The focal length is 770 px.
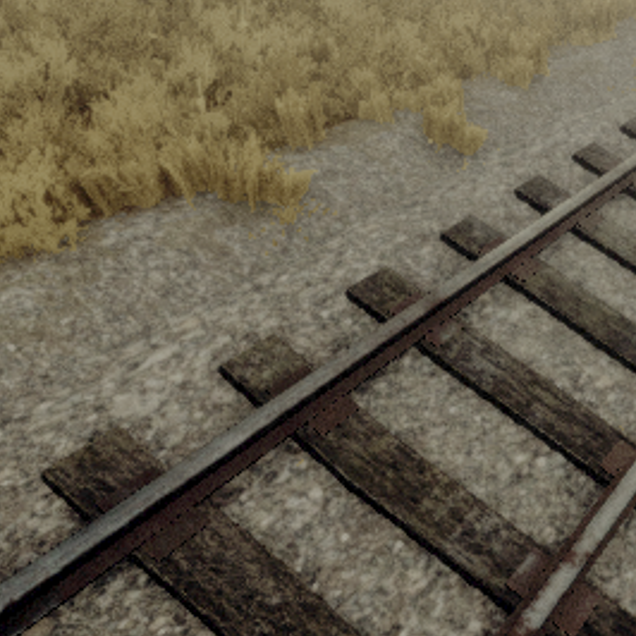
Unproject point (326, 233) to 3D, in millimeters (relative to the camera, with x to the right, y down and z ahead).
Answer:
(96, -564, 5430)

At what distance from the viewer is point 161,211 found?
5.41m

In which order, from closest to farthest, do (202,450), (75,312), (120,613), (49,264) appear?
(120,613) < (202,450) < (75,312) < (49,264)

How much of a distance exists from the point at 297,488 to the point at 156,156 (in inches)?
117

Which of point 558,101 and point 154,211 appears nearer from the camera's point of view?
point 154,211

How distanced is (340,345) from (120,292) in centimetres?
129

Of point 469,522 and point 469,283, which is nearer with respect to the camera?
point 469,522

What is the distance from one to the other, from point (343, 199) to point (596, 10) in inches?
225

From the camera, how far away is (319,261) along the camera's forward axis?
5.02 metres

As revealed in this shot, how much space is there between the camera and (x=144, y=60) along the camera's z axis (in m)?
7.01

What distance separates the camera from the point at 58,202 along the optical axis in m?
5.53

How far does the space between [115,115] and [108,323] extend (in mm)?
1445

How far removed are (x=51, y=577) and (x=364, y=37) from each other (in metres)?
5.97

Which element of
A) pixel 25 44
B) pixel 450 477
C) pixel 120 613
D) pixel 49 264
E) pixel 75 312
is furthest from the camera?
pixel 25 44

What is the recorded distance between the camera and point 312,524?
3.56m

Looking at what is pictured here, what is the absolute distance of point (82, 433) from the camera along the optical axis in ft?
12.4

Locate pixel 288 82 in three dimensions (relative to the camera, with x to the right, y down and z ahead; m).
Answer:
(-0.19, -1.92, 6.70)

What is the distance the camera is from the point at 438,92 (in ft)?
23.2

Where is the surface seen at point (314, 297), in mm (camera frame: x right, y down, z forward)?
(10, -105, 4711)

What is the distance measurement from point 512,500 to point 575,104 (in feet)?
17.2

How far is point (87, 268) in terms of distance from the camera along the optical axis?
4807 mm

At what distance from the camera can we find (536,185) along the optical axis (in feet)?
19.7

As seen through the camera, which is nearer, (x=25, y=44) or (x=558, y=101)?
(x=25, y=44)
